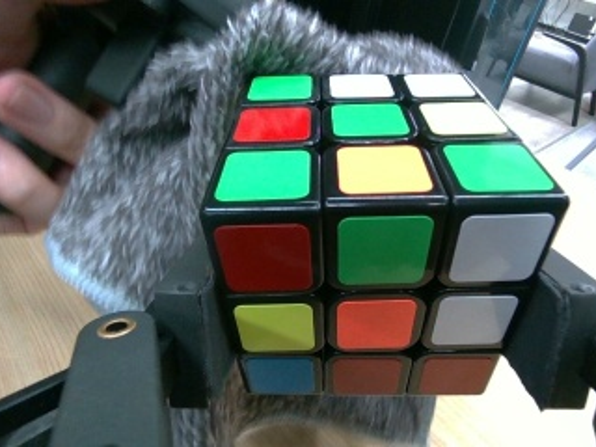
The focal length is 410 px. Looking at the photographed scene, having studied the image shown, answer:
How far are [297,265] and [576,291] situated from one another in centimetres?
4.8

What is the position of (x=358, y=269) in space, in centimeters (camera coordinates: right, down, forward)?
(1.1, 0.8, 7.2)

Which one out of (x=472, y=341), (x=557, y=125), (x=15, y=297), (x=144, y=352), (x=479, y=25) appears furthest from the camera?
(x=557, y=125)

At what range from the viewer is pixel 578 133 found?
2528 mm

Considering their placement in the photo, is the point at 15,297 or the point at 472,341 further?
the point at 15,297

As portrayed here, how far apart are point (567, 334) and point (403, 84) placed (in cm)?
6.2

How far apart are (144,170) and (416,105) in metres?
0.090

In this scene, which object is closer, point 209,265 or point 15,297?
point 209,265

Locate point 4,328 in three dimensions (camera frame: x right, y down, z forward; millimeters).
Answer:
(-152, 55, 222)

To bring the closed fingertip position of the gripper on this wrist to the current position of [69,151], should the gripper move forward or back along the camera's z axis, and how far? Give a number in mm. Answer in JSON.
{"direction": "forward", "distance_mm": 43}

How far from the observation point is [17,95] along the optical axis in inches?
5.35

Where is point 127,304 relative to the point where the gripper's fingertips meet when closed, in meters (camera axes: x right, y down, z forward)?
(-0.070, 0.019, 0.019)

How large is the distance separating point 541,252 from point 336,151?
1.60 inches

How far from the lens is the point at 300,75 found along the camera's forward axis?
114mm

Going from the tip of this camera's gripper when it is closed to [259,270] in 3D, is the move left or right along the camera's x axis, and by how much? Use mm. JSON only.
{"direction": "left", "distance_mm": 24}

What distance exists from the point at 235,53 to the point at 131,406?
95 mm

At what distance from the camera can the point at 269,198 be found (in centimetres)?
6.6

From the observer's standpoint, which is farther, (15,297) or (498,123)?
(15,297)

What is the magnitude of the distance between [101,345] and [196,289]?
0.016 m

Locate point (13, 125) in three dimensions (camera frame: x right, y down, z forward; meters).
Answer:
(-0.094, -0.033, 0.142)

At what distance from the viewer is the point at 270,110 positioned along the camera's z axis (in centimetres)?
8.7

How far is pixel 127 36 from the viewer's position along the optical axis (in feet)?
0.440

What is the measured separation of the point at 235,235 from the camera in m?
0.067

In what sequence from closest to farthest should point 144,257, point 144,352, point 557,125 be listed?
point 144,352
point 144,257
point 557,125

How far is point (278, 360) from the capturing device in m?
0.088

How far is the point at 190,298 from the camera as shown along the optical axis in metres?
0.070

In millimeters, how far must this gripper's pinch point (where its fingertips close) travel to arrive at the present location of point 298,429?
125
